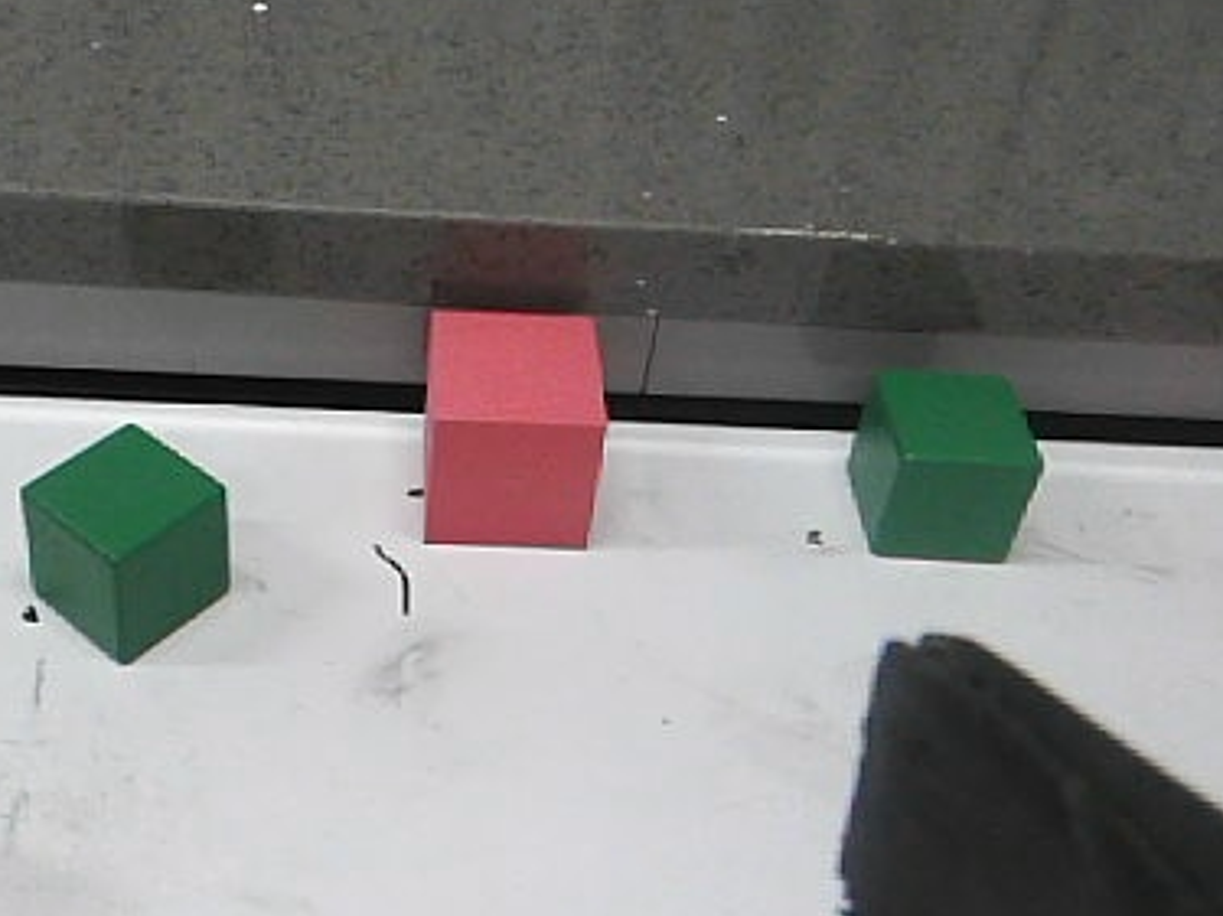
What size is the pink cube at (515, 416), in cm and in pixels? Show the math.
Actual size: about 8.1 cm
Edges: (511, 542), (519, 314)
Size in pixels = sqrt((519 - 511)^2 + (542 - 314)^2) = 228 px
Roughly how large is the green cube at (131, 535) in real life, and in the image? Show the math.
Actual size: about 7.0 cm
Edges: (44, 597), (212, 479)
Size in pixels = sqrt((212 - 44)^2 + (597 - 479)^2) = 205 px
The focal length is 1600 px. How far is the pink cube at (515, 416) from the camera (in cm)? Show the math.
Depth = focal length * actual size / size in pixels = 1600 * 8.1 / 228 = 56.8 cm
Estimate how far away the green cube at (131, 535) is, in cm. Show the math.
Depth = focal length * actual size / size in pixels = 1600 * 7.0 / 205 = 54.6 cm
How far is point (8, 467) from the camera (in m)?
0.59
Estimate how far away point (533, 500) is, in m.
0.56
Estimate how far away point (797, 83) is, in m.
0.65
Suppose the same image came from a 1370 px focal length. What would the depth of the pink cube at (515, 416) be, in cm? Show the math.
Depth = focal length * actual size / size in pixels = 1370 * 8.1 / 228 = 48.7 cm
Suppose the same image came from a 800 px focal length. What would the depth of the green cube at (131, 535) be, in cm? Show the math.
Depth = focal length * actual size / size in pixels = 800 * 7.0 / 205 = 27.3 cm
